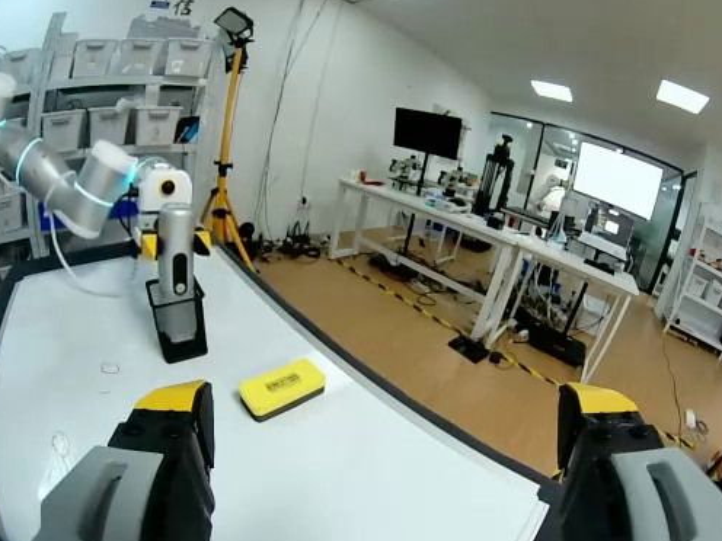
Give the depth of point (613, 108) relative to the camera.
Approx. 280.7 centimeters

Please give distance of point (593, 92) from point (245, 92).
Approx. 420.5 centimeters

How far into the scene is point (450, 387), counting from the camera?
Approx. 150.6 centimeters

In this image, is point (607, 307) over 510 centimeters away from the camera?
Nope

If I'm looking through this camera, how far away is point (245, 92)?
Approx. 212.9 centimeters

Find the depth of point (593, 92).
Approx. 269.4 centimeters

